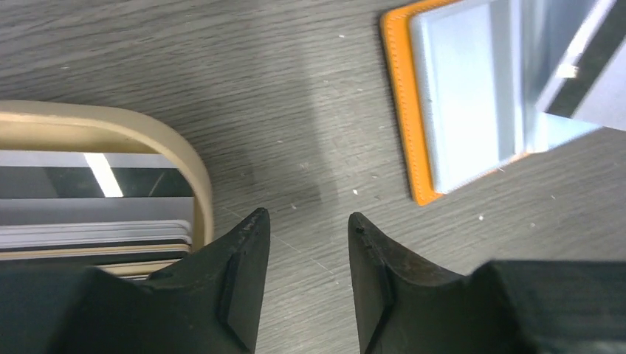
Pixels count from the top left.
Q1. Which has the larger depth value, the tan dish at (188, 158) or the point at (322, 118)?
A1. the point at (322, 118)

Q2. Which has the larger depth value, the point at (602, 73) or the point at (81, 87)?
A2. the point at (602, 73)

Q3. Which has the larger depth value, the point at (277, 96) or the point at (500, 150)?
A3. the point at (500, 150)

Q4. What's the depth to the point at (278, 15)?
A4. 13.5 centimeters

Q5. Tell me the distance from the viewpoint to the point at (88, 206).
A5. 13.6 centimeters

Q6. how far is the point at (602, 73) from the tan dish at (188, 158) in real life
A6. 18.9 centimeters

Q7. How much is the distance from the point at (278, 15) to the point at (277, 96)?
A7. 3.4 centimeters

